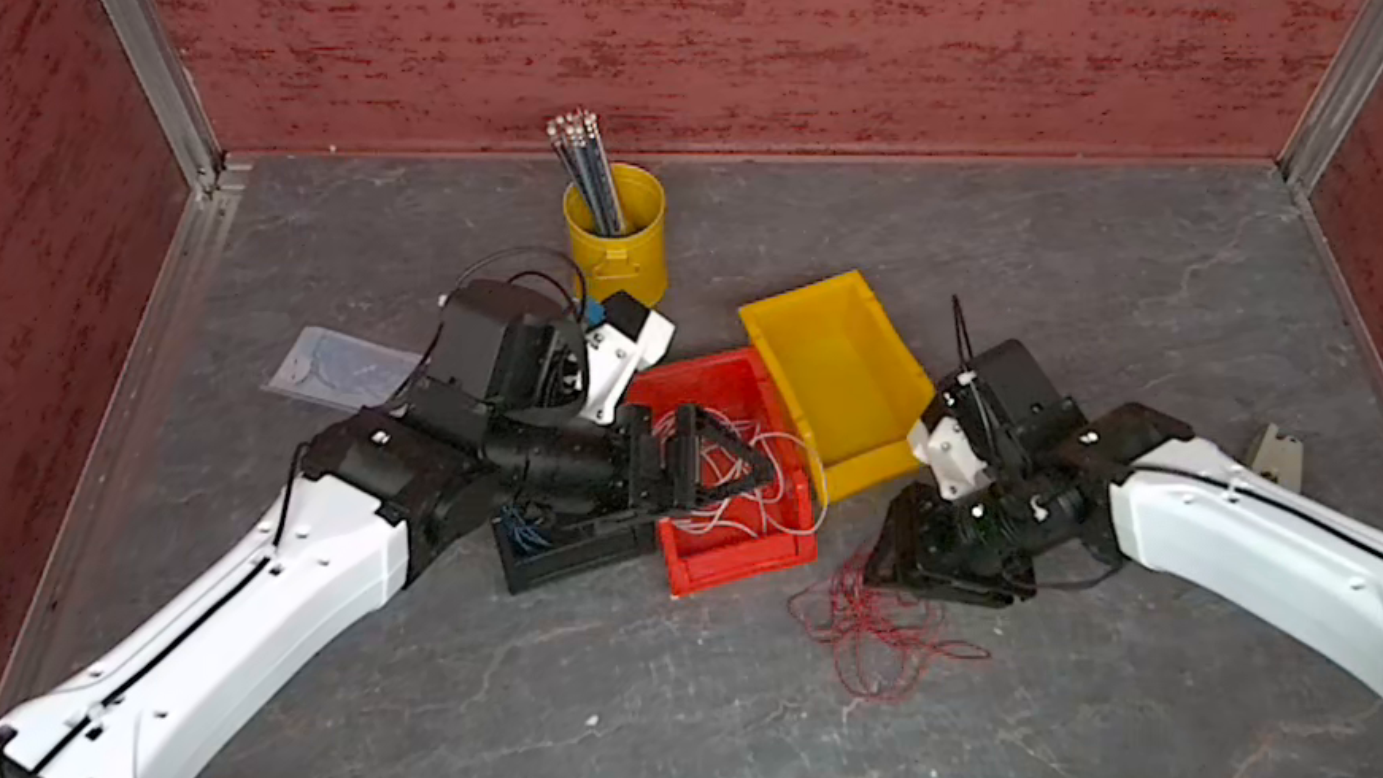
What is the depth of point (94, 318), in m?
1.054
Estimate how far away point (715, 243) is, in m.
1.170
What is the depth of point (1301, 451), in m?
0.994
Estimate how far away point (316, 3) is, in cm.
111.5
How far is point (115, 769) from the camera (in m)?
0.428
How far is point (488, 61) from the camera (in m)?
1.169
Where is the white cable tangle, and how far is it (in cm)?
(770, 658), 89.5 cm
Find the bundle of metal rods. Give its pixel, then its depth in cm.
(577, 134), 101.1 cm
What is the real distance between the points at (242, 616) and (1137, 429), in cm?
47.4
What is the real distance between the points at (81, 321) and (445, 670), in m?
0.478
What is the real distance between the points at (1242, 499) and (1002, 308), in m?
0.547
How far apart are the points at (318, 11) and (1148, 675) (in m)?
0.947
